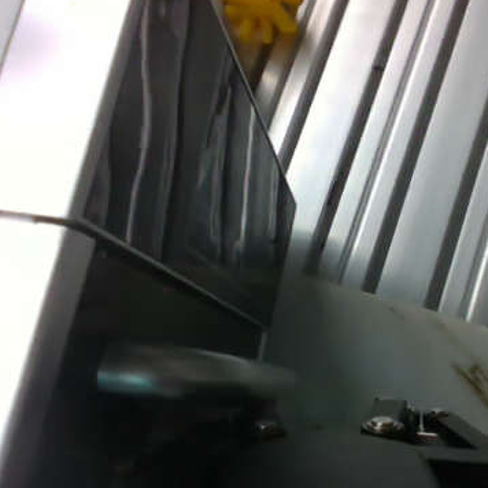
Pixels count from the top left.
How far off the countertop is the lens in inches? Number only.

15.2

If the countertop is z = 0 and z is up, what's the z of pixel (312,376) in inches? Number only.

0.0

